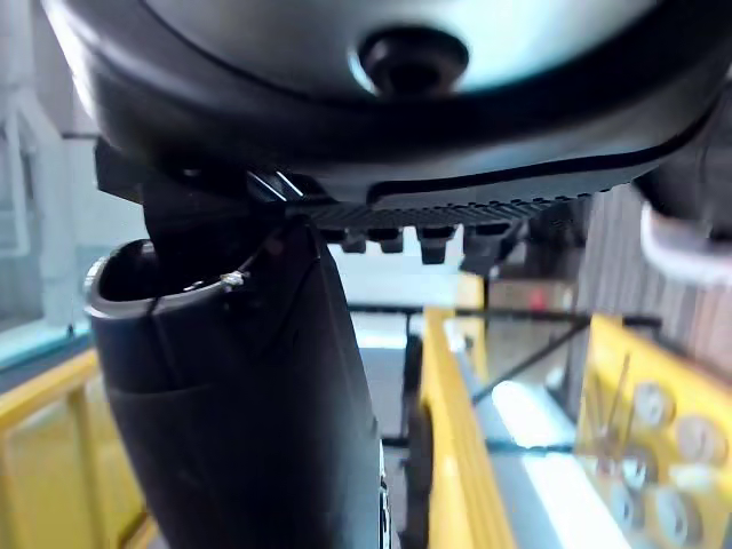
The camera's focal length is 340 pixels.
> Between the surface at (x=105, y=149) and the surface at (x=405, y=58), which is nearer the lens?
The surface at (x=405, y=58)
> How far is the surface at (x=458, y=224) from where the picture was taken?
About 94 millimeters
> Could you tell me how far apart the surface at (x=199, y=507) and the surface at (x=458, y=224) really are?
About 85 millimeters
